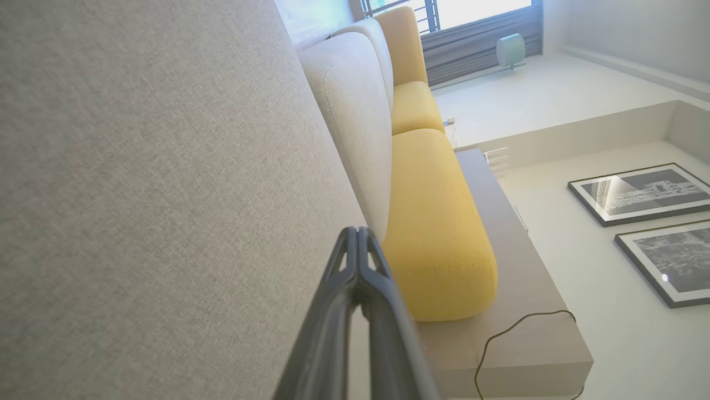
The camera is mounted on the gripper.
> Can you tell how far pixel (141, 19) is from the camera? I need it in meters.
around 0.149 meters
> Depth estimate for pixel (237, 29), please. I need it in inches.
around 9.3 inches
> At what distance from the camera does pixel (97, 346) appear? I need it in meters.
around 0.111 meters
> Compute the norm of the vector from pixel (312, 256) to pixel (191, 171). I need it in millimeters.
around 146 millimeters
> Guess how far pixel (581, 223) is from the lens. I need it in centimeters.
around 147.3 centimeters
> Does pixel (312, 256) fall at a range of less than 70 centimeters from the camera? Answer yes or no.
yes
